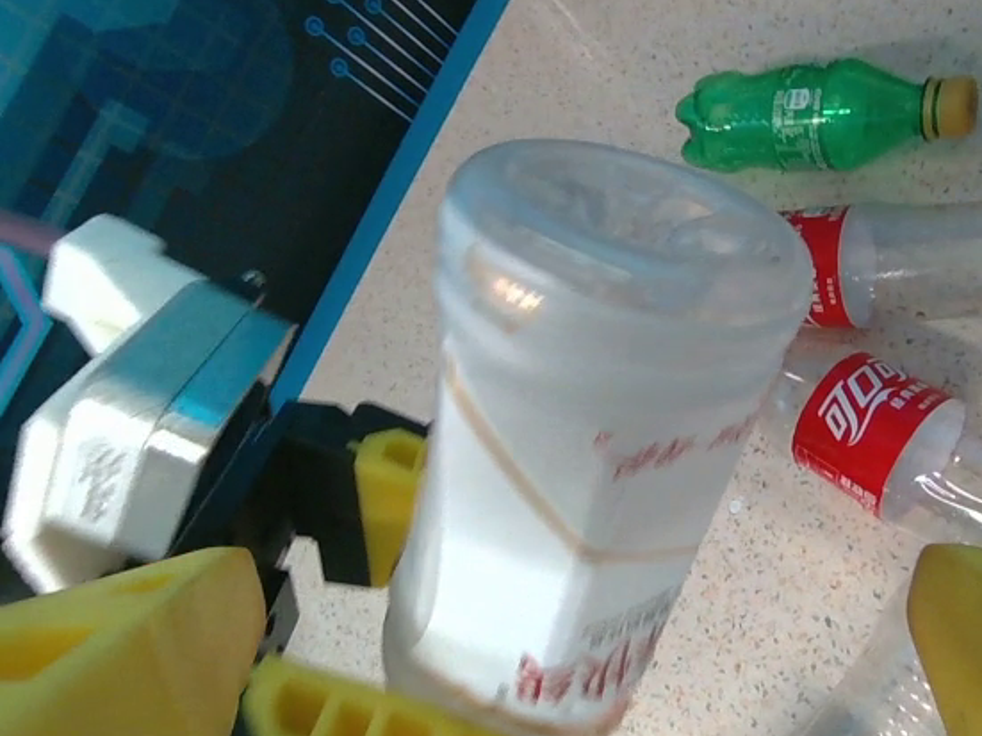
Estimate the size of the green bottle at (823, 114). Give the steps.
Real span: about 16.4 cm
Endpoints: (676, 116), (977, 112)
Apparent span = sqrt((977 - 676)^2 + (116 - 112)^2) = 301 px
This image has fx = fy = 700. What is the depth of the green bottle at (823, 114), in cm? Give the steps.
Depth = focal length * real span / apparent span = 700 * 16.4 / 301 = 38.1 cm
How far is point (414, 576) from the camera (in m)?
0.156
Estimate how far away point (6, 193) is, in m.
0.544
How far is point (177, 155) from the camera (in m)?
0.615
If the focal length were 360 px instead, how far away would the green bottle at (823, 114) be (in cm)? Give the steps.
Depth = focal length * real span / apparent span = 360 * 16.4 / 301 = 19.6 cm
